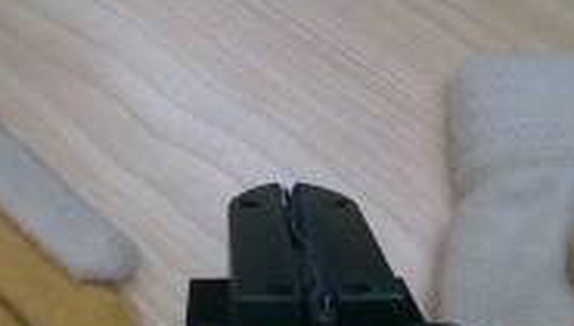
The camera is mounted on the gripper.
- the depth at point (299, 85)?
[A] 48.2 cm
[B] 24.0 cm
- [B] 24.0 cm
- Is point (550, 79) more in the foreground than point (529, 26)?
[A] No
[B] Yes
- [B] Yes
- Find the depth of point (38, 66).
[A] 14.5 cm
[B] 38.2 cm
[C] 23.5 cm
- [C] 23.5 cm
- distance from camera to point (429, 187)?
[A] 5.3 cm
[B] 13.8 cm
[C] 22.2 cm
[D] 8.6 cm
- [C] 22.2 cm
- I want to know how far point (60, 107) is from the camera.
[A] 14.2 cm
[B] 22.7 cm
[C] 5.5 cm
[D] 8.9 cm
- [B] 22.7 cm
